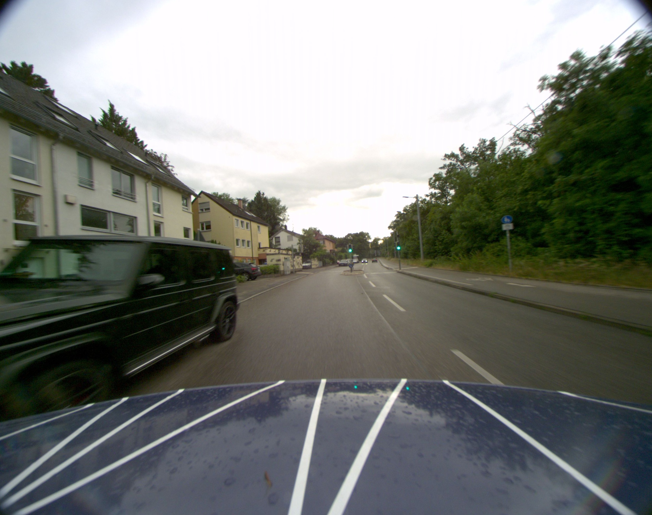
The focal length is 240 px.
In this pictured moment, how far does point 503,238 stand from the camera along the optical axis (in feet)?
54.0

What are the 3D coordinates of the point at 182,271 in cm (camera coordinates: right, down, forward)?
(-219, 22, 359)

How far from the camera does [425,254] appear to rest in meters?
31.2

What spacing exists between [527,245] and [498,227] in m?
2.07

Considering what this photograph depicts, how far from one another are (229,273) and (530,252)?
1668 cm

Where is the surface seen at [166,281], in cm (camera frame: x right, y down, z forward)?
(-235, 36, 347)

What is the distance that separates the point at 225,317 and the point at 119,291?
89.2 inches

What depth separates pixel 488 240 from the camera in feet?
57.6

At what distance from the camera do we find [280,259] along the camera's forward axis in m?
25.8

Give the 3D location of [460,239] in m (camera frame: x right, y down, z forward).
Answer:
(12.17, -1.64, 21.57)

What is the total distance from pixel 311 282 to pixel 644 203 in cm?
1569

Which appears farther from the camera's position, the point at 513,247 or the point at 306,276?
the point at 306,276

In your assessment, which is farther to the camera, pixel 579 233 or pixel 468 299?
pixel 579 233

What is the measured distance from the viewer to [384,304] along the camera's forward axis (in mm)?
8414

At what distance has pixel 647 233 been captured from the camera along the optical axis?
814cm

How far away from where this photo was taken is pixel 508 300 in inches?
292

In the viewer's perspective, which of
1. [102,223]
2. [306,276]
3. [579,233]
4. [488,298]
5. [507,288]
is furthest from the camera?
[306,276]

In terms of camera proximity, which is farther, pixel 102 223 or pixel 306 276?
pixel 306 276

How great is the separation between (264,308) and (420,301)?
18.5 feet

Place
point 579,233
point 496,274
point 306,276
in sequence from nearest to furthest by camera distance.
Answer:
point 579,233 → point 496,274 → point 306,276

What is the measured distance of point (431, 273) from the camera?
59.3ft

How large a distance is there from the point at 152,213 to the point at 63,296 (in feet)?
57.9

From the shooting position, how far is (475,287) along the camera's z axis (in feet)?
33.3
